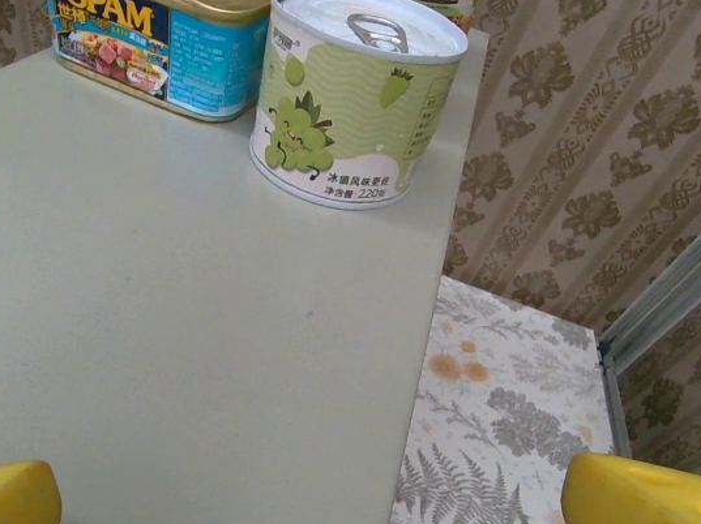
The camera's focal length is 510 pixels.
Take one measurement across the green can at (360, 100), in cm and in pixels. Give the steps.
Real span ≈ 6.9 cm
Edge pixels: (262, 68), (436, 126)
Span in the image = sqrt((436 - 262)^2 + (126 - 68)^2) = 183 px
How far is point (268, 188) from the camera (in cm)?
20.4
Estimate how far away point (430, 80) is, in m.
0.173
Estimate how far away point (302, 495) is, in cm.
11.9
